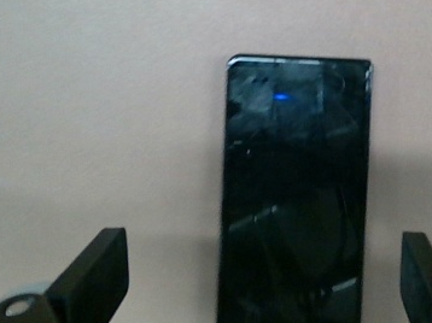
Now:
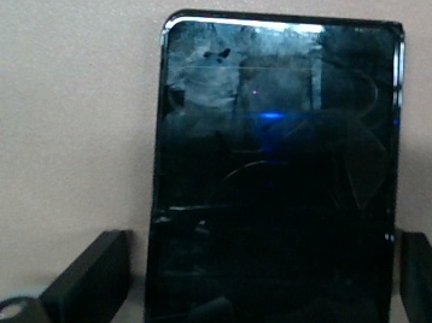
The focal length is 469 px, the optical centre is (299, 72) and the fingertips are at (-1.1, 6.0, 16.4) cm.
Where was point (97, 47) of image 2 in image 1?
[182, 77]
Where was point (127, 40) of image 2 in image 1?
[203, 71]
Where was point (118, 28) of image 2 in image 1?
[197, 63]
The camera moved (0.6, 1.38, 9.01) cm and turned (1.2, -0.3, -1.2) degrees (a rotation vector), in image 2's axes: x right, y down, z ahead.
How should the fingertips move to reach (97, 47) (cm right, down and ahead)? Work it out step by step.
Same point in image 1: (182, 77)
Lens distortion: small
Corrected for the turn = (182, 77) rotated by (-1.2, 0.3, 1.2) degrees = (184, 84)
Shift in x = 184 - 97 = 87 px
Pixels from centre = 184 - 299 = -115 px
Depth = (focal length × move right - pixels from centre × move ahead) / shift = (469 × 0.6 - (-115) × 9.01) / 87 = (281.4 - (-1036.15)) / 87 = 1317.55 / 87 = 15.1 cm
Right of the camera = (x - centre x) × depth / focal length = (97 - 299) × 15.1 / 469 = -6.5 cm
Down from the camera = (y - centre y) × depth / focal length = (47 - 72) × 15.1 / 469 = -0.8 cm
Offset = (right, down, depth) - fingertips = (-6.5, -0.8, 15.1) - (-1.1, 6.0, 16.4) = (-5.4, -6.8, -1.3) cm
Between the fingers? no
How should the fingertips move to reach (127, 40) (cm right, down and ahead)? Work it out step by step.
Same point in image 1: (203, 71)
Lens distortion: small
Corrected for the turn = (203, 71) rotated by (-1.2, 0.3, 1.2) degrees = (205, 79)
Shift in x = 205 - 127 = 78 px
Pixels from centre = 205 - 299 = -94 px
Depth = (focal length × move right - pixels from centre × move ahead) / shift = (469 × 0.6 - (-94) × 9.01) / 78 = (281.4 - (-846.94)) / 78 = 1128.34 / 78 = 14.5 cm
Right of the camera = (x - centre x) × depth / focal length = (127 - 299) × 14.5 / 469 = -5.3 cm
Down from the camera = (y - centre y) × depth / focal length = (40 - 72) × 14.5 / 469 = -1.0 cm
Offset = (right, down, depth) - fingertips = (-5.3, -1.0, 14.5) - (-1.1, 6.0, 16.4) = (-4.2, -7.0, -1.9) cm
Between the fingers? no
